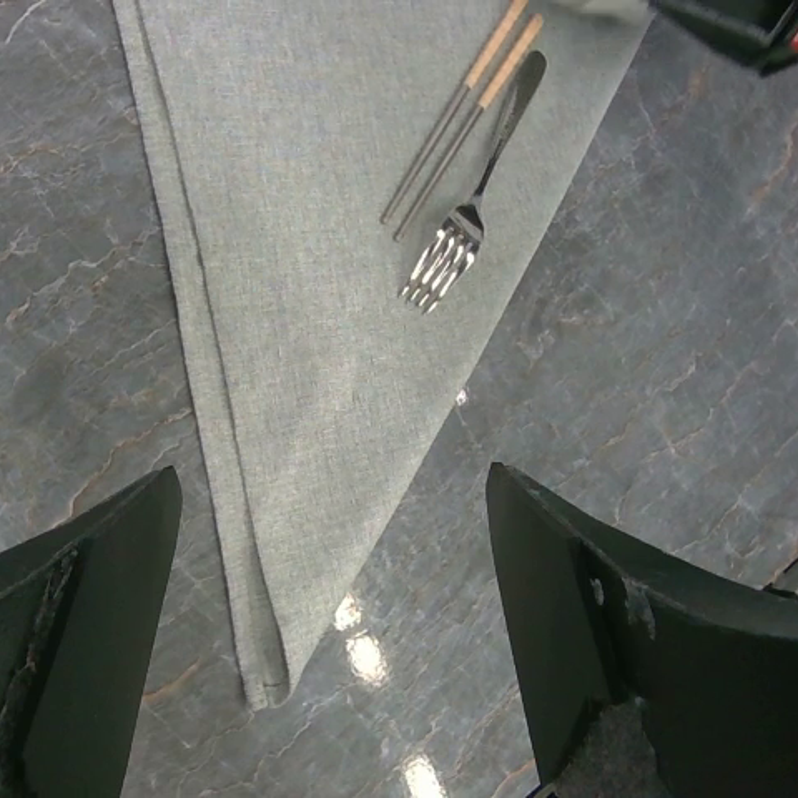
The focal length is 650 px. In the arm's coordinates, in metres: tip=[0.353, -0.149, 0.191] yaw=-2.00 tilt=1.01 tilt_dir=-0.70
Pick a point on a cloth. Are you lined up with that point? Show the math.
Cloth: at (286, 112)
Going straight down, the gripper lands at: (191, 467)
Gap right in the image: about 0.046 m
Gap up in the image: about 0.185 m
Image right, in the arm's axes = (cos(yaw), sin(yaw)) = (cos(-2.00), sin(-2.00)) = (-0.416, -0.909)
Image up, in the arm's axes = (-sin(yaw), cos(yaw)) = (0.909, -0.416)
Move = gap right * image right + gap up * image up = 0.046 * (-0.416, -0.909) + 0.185 * (0.909, -0.416) = (0.149, -0.119) m
Goal = tip + move = (0.353, -0.149) + (0.149, -0.119) = (0.502, -0.268) m
Distance to move = sqrt(0.149^2 + (-0.119)^2) = 0.191 m
Lined up (within 0.02 m)? 0.191 >= 0.02, so no
